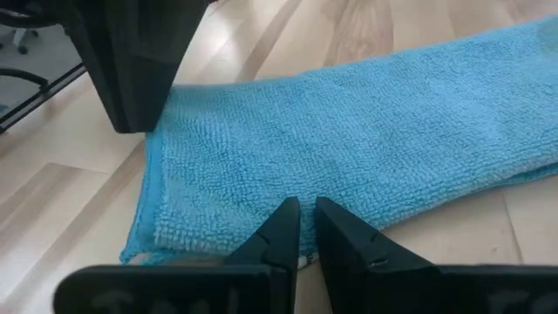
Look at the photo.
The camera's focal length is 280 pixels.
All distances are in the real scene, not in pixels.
range the spot at (110, 103) to the spot at (398, 20):
23.1 cm
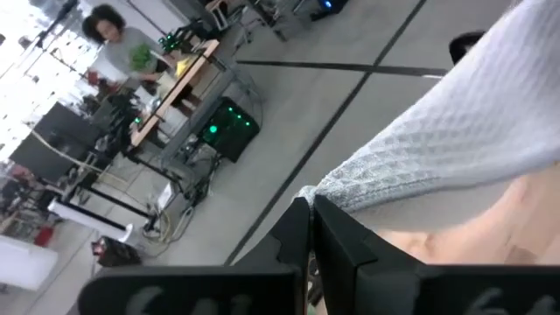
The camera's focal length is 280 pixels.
range the spot at (309, 101) to the spot at (44, 183):
271.6 cm
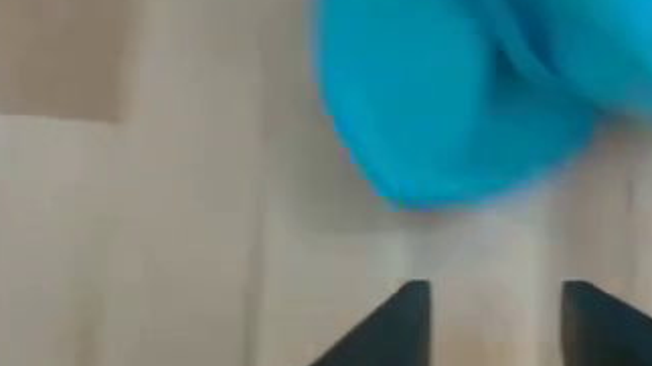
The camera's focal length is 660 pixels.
range the spot at (337, 43) to the spot at (108, 229):
8.5 cm
